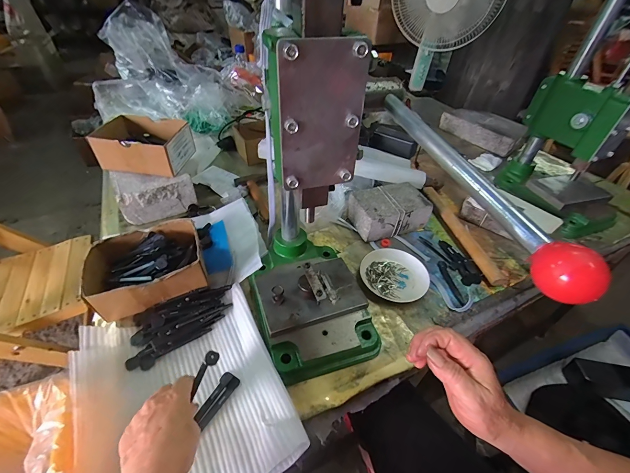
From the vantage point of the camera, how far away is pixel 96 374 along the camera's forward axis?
0.38 meters

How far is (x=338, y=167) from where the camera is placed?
304mm

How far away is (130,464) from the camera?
0.843 feet

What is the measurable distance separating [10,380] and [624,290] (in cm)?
223.0

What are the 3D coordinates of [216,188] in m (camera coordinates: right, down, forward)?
(-0.233, -0.114, 0.709)

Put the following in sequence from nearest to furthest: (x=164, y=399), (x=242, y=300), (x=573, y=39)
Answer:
(x=164, y=399)
(x=242, y=300)
(x=573, y=39)

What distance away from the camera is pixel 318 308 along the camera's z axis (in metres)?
0.43

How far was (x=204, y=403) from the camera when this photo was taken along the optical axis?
1.241 feet

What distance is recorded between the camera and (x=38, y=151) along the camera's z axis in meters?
1.92

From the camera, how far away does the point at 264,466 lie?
311mm

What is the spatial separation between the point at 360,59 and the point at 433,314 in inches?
15.67

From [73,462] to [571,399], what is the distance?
80.9 cm

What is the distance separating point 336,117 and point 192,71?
1.10 meters

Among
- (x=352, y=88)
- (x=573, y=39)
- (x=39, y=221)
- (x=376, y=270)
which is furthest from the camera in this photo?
(x=573, y=39)

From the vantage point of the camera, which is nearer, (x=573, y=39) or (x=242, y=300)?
(x=242, y=300)

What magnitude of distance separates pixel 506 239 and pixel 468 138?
45.8 cm

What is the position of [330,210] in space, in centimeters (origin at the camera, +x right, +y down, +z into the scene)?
(3.4, -5.7, 65.4)

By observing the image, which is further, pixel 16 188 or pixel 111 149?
pixel 16 188

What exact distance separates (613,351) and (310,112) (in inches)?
34.63

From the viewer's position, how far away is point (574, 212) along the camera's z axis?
2.095 ft

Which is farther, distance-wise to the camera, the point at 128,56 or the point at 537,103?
the point at 128,56

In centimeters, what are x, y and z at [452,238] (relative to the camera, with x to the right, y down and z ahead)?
(28.5, 0.4, 62.1)

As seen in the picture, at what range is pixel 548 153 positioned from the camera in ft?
3.00
